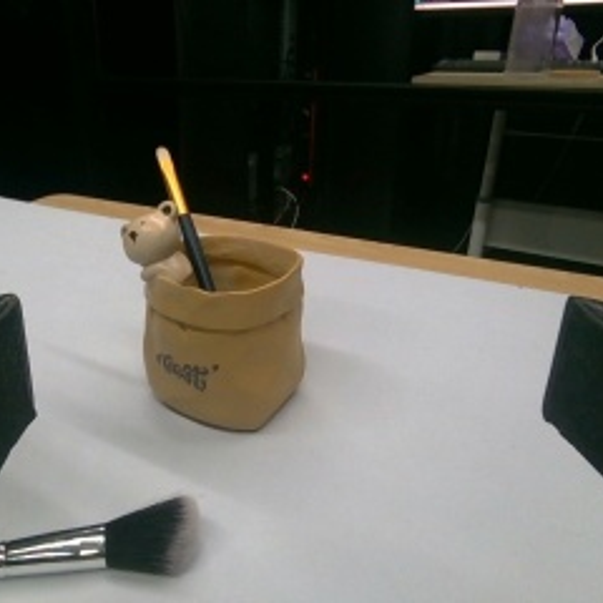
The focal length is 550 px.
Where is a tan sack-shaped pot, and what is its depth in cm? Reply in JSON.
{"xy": [222, 340], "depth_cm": 24.5}
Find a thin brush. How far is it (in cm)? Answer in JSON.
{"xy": [184, 232], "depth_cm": 27.1}
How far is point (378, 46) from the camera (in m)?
1.472
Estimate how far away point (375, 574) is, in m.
0.197
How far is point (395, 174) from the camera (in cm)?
162.2
